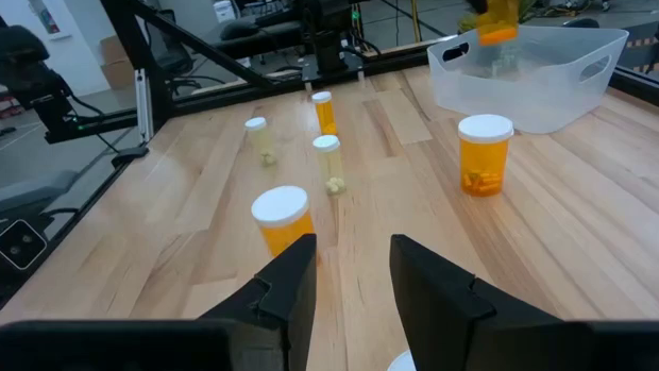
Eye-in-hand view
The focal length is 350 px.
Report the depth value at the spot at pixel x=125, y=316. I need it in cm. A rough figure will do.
Depth: 29 cm.

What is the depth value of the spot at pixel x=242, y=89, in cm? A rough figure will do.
Depth: 73 cm.

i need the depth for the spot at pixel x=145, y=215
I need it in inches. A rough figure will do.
Estimated at 17 in.

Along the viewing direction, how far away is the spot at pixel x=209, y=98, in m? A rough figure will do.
Estimated at 0.72 m.

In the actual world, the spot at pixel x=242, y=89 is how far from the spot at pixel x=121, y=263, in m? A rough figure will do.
That's roughly 0.48 m.

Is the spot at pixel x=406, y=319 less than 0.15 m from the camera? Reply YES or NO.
YES.

